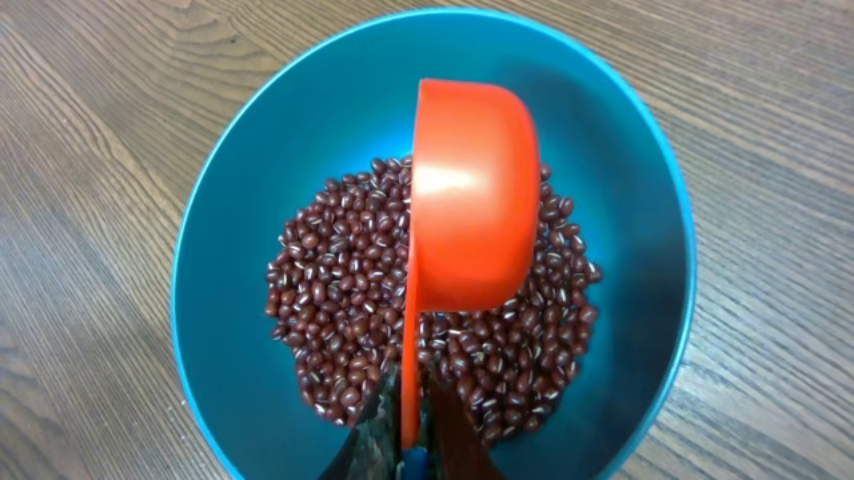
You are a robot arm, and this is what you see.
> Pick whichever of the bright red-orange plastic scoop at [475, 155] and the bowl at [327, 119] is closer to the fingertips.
the bright red-orange plastic scoop
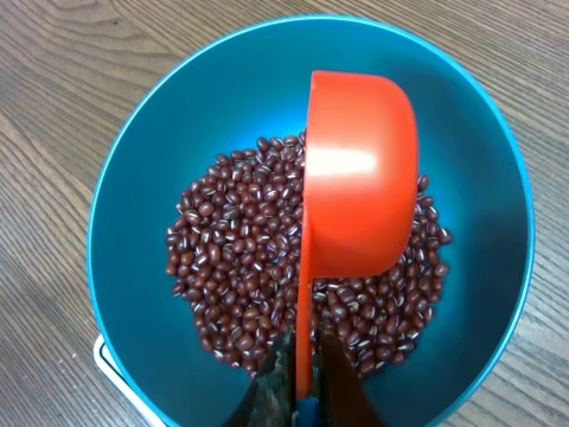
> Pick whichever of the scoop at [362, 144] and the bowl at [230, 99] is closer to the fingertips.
the scoop
